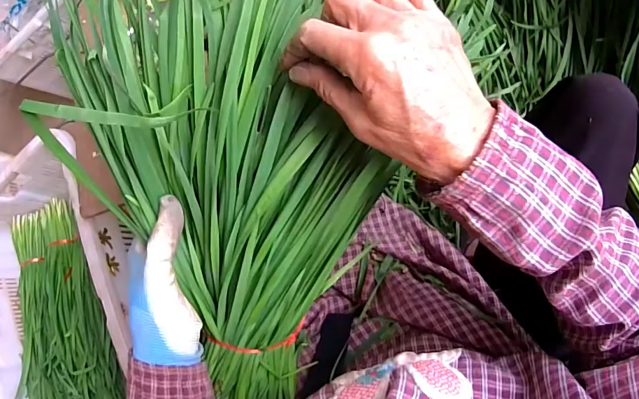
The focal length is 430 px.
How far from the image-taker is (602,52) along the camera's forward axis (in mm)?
550

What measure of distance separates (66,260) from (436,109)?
0.829 m

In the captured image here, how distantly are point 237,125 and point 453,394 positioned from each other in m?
0.239

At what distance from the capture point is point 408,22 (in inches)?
8.17

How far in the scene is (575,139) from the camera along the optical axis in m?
0.346

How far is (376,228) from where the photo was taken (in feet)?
1.758

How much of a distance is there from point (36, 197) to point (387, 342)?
78.4cm

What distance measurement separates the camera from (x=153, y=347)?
301mm

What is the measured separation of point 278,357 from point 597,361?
0.268 m

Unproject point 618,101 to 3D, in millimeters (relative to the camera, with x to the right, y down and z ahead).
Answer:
(289, -90, 330)

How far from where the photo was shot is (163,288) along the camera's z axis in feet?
0.989

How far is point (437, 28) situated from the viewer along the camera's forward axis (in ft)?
0.717

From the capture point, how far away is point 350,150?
299 millimetres

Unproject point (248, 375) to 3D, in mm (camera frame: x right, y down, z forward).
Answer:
(-60, 156, 352)

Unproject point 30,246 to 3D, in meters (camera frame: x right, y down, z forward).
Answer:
(-0.643, 0.113, 0.797)

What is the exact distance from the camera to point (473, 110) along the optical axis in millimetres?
213
